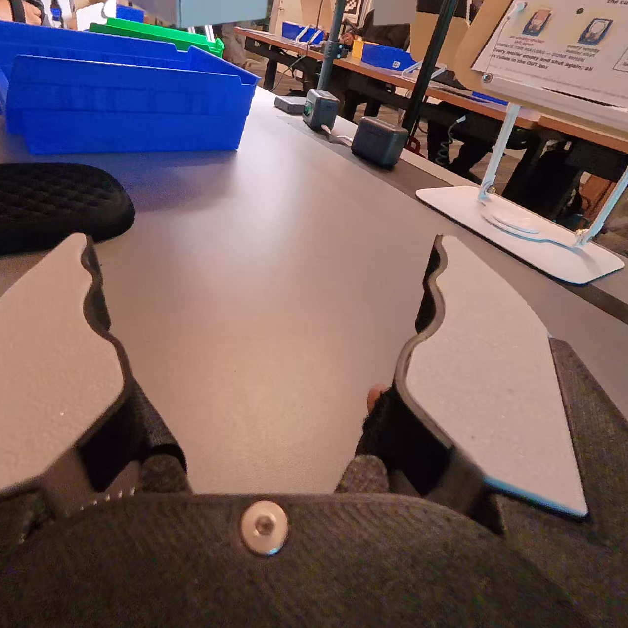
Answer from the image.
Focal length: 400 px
Camera-to-point at (399, 147) range? Tell me briefly.
Measured from the camera, the point at (399, 147) is 62.6cm away.
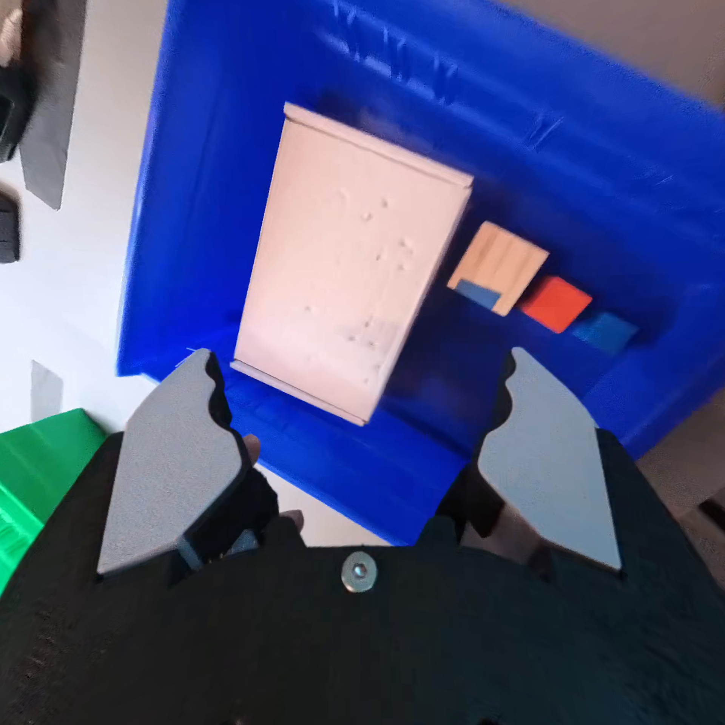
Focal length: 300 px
Camera-to-green bin @ (35, 463) range? Tell me briefly.
Measured from the camera, the green bin @ (35, 463) is 31.5cm away.
